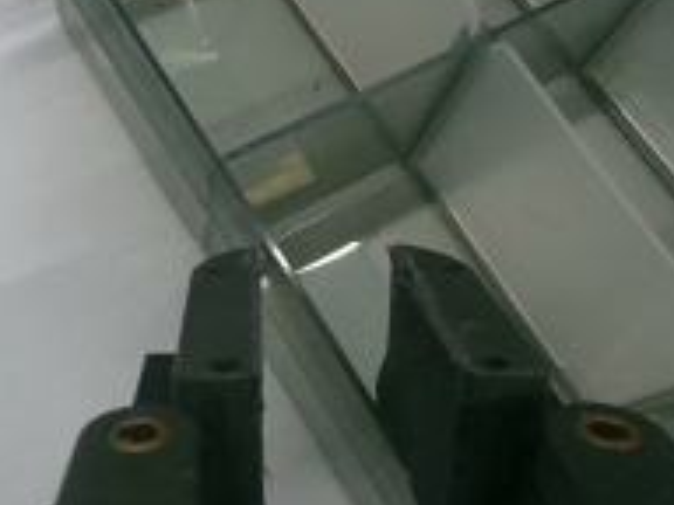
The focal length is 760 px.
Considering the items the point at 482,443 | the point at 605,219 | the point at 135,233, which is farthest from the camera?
the point at 135,233

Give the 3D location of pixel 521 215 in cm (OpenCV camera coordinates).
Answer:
(3.1, -0.6, 13.6)

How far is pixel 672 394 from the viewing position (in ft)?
0.40

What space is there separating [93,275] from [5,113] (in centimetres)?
3.9

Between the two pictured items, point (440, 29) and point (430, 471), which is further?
point (440, 29)

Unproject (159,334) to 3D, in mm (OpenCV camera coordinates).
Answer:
(-33, 15, 137)

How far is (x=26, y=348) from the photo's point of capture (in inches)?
5.12

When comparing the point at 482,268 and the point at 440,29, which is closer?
the point at 440,29

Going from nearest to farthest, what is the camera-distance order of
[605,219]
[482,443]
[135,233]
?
[482,443] < [605,219] < [135,233]

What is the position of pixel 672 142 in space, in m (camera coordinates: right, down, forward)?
(0.070, -0.023, 0.167)

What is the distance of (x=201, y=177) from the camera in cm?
9.6

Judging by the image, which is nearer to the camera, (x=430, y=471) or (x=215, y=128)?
(x=430, y=471)

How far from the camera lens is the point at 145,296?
0.14m

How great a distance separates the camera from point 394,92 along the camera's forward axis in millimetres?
108

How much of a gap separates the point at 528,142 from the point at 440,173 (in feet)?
0.10

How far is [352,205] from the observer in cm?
15.2

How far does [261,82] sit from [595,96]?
0.243 ft

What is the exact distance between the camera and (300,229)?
0.15m

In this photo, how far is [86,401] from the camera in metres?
0.13

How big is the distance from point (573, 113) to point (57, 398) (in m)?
0.12

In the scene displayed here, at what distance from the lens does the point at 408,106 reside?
0.13 meters

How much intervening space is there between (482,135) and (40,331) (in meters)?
0.09

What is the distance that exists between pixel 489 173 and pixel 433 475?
0.239 feet
